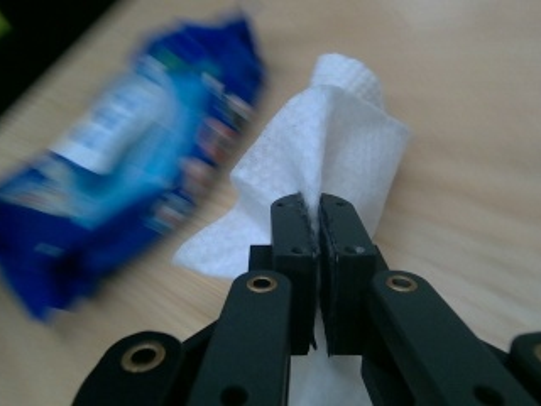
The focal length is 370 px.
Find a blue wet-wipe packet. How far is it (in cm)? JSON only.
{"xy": [109, 190], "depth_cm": 20.2}
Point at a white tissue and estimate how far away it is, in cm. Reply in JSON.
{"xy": [327, 148], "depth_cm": 12.0}
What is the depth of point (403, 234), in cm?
14.1
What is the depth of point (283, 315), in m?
0.061
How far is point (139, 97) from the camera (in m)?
0.224
